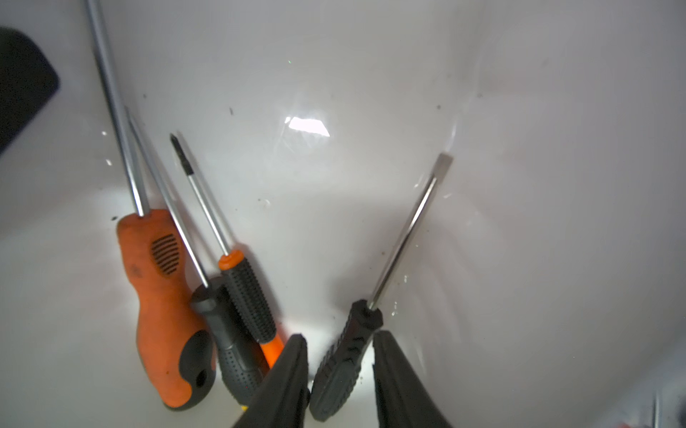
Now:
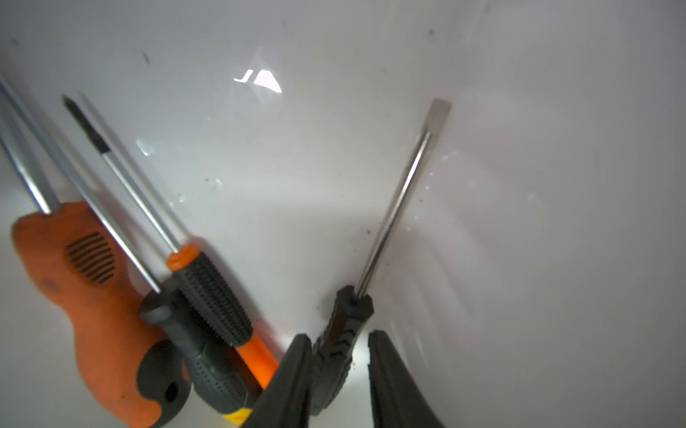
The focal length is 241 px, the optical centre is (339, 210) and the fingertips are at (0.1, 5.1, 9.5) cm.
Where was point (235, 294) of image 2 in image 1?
[265, 296]
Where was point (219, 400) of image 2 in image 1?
[241, 391]
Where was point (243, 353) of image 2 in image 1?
[266, 350]
